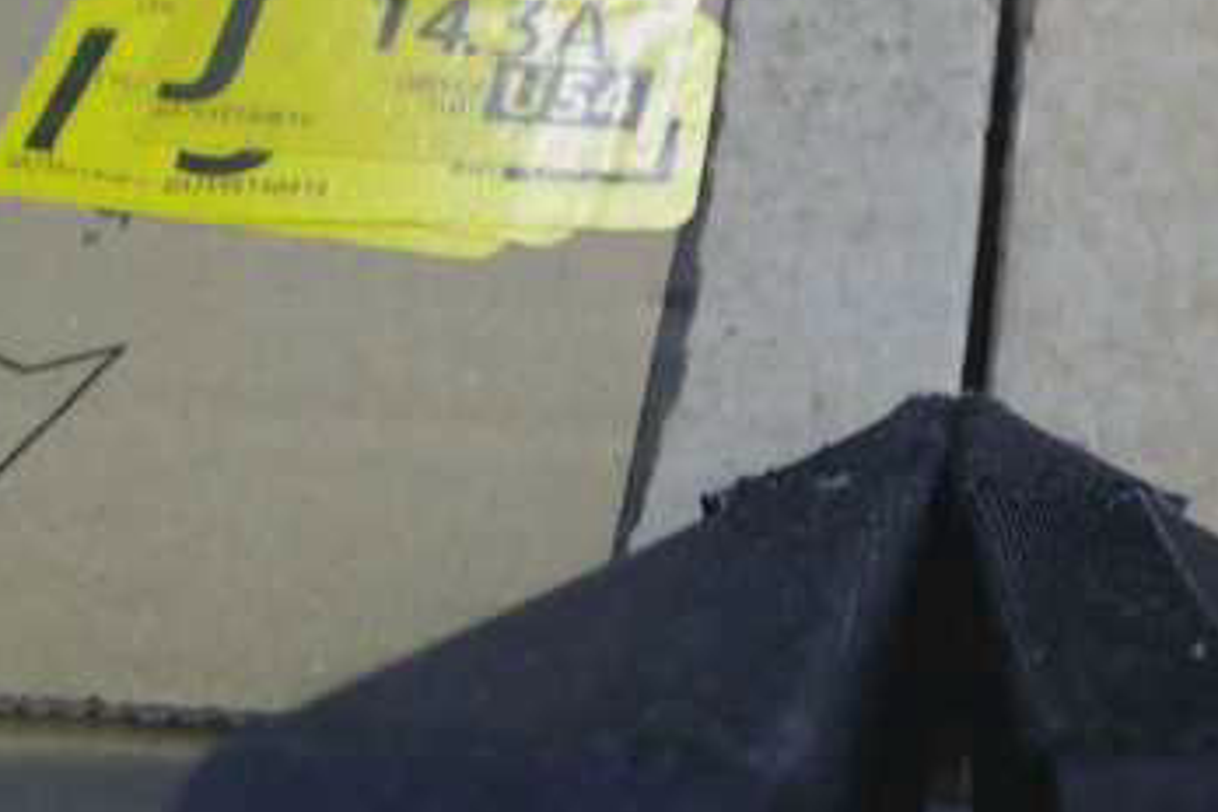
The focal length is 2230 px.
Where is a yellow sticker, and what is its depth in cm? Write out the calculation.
Position in the image: (383, 82)
Edges: (28, 76), (709, 119)
Apparent size = √((709 - 28)² + (119 - 76)²) = 682 px
True size ≈ 6.1 cm
Depth = focal length × true size / apparent size = 2230 × 6.1 / 682 = 19.9 cm
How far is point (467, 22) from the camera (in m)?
0.202
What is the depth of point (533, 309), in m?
0.183
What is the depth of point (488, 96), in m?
0.197
